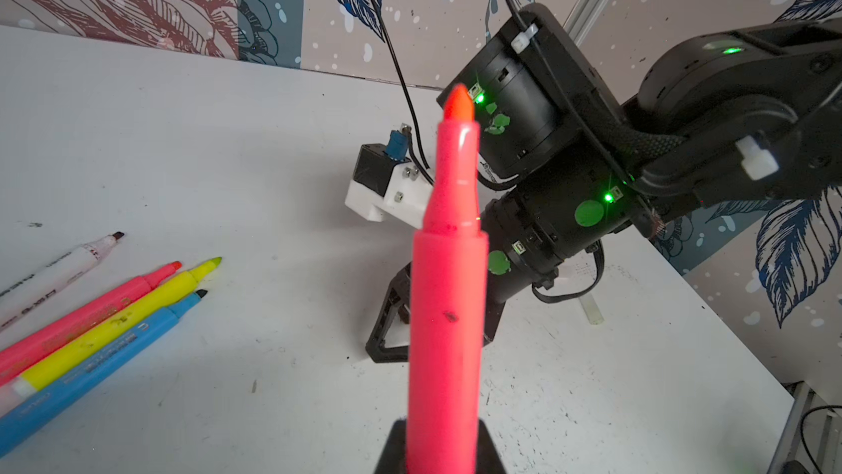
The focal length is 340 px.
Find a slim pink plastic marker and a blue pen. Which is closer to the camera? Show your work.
Slim pink plastic marker: pixel (443, 318), depth ≈ 6.1 cm
Blue pen: pixel (35, 412), depth ≈ 17.9 cm
Compare the depths: 6.1 < 17.9
Closer: slim pink plastic marker
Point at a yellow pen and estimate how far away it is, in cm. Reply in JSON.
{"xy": [179, 287], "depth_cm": 24.5}
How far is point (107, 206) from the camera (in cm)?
27.2
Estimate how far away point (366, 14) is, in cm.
55.0
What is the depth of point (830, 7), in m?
0.47
